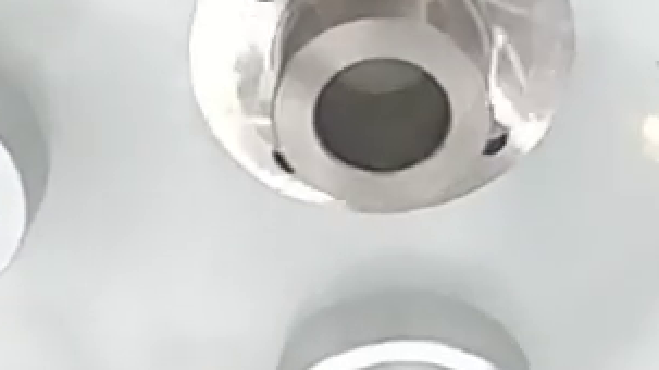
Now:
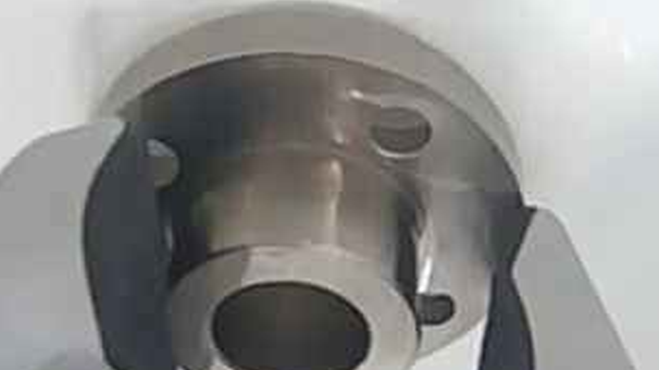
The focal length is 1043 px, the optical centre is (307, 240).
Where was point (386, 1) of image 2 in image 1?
out of view
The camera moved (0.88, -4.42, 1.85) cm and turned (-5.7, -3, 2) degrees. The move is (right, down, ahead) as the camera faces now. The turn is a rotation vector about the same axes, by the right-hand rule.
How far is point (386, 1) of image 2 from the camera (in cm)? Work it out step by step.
In image 1: out of view, so can't triangulate
Estimated depth ~ 11.5 cm
